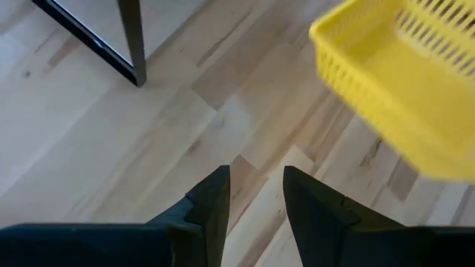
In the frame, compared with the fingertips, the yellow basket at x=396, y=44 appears higher.
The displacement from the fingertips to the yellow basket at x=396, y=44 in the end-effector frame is 6.9 inches to the right, 2.4 inches up and 8.2 inches forward.
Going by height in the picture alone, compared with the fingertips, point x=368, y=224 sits lower.
